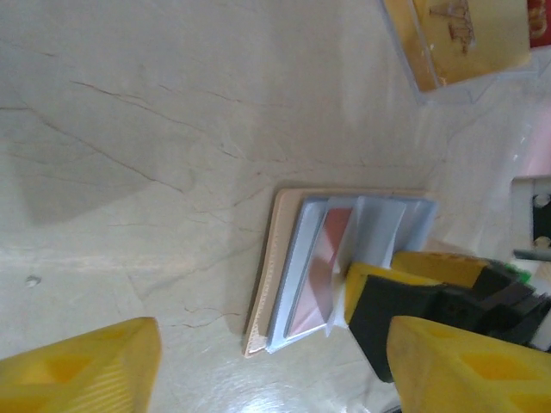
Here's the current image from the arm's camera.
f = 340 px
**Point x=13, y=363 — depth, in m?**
about 0.066 metres

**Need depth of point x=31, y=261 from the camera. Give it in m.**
about 0.119 metres

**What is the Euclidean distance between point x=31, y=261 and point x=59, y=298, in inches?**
about 0.8 inches

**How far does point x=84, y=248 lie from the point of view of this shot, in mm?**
about 128 millimetres

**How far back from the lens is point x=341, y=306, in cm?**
about 23.7 centimetres

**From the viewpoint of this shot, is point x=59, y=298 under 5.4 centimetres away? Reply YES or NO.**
NO

